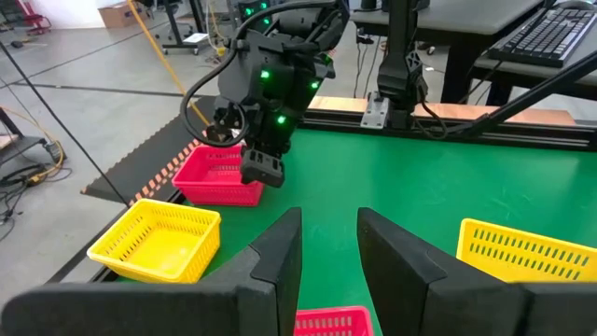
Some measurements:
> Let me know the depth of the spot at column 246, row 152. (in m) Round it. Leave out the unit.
0.4
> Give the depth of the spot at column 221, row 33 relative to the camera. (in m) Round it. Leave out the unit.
4.3
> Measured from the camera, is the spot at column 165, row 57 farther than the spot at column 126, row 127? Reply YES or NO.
YES.
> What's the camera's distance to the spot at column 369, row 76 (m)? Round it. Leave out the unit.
2.8
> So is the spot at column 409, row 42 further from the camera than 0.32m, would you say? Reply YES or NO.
YES.
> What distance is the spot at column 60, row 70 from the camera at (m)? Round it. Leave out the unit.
4.1
